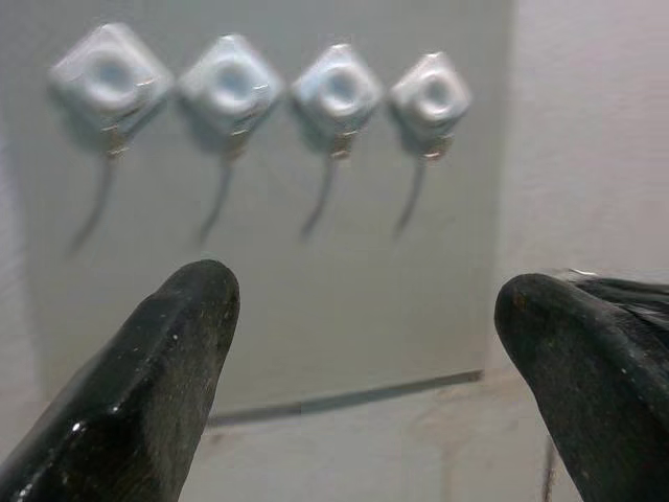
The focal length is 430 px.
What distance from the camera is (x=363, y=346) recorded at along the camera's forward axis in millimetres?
292

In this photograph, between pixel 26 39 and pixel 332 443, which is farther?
pixel 332 443

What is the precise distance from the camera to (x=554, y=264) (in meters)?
0.34

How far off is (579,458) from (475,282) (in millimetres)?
246

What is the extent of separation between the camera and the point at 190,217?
238mm

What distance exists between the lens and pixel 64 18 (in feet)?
0.66

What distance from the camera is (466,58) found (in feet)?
0.91

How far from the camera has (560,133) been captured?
12.47 inches

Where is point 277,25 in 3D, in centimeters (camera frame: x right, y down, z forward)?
(-3.3, -12.5, 23.4)

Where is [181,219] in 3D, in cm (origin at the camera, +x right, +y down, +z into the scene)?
(-8.7, -1.8, 23.7)

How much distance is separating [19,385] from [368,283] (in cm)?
20.6

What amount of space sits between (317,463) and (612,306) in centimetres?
26.9

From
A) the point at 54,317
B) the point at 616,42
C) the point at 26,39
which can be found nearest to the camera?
the point at 26,39

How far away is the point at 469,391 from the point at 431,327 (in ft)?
0.23

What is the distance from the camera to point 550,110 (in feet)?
1.01

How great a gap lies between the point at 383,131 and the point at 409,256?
0.08 metres

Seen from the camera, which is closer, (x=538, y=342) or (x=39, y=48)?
(x=538, y=342)

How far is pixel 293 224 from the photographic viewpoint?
0.847 feet

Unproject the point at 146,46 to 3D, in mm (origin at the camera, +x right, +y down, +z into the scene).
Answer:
(-97, -104, 216)

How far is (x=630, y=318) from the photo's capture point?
74 millimetres

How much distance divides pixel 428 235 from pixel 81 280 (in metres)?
0.21

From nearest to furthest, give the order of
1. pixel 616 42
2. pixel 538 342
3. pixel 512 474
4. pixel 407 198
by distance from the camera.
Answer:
pixel 538 342 < pixel 407 198 < pixel 616 42 < pixel 512 474

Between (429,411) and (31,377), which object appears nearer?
(31,377)
